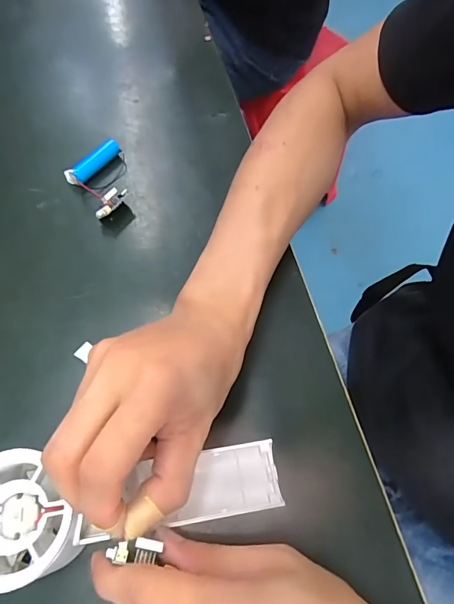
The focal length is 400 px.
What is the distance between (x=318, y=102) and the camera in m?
0.302

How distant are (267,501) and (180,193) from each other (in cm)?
25.3

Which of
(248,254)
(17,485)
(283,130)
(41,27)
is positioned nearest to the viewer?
(17,485)

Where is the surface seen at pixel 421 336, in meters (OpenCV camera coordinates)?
(0.186, 0.033, 0.384)

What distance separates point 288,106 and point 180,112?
12.6cm

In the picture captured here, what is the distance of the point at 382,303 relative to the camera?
45.7 cm

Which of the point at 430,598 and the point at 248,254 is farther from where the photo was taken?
the point at 430,598

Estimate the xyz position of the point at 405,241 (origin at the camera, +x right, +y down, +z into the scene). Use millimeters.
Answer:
(244, -82, 547)

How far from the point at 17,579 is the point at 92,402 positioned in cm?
8.4

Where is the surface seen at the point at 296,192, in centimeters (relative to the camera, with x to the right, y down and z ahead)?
(5.1, -8.0, 29.4)

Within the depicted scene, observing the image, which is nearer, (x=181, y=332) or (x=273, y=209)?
(x=181, y=332)

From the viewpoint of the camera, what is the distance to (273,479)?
0.220m

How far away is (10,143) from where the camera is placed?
1.235ft

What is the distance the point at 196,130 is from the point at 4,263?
0.210m

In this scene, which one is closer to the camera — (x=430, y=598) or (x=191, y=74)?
(x=430, y=598)

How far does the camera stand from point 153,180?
1.171 ft

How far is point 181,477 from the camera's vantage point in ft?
0.617

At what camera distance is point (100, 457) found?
0.530 feet

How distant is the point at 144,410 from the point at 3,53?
0.471 meters

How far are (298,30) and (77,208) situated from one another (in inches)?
28.42

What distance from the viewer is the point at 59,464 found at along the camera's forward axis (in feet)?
0.536

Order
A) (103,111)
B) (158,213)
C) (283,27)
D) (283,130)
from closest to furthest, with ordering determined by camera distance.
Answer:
(283,130), (158,213), (103,111), (283,27)

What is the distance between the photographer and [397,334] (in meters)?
0.411
